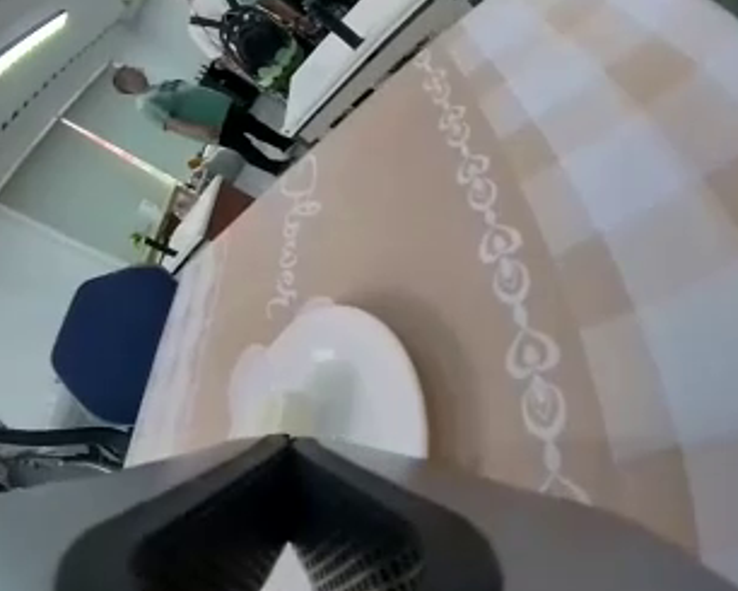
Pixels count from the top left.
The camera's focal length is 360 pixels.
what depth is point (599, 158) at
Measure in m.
about 0.129 m
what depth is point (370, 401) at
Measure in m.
about 0.173 m
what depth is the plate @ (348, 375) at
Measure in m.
about 0.188 m
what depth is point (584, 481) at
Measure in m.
about 0.099 m
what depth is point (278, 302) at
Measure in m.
about 0.273 m
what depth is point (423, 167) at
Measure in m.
about 0.206 m
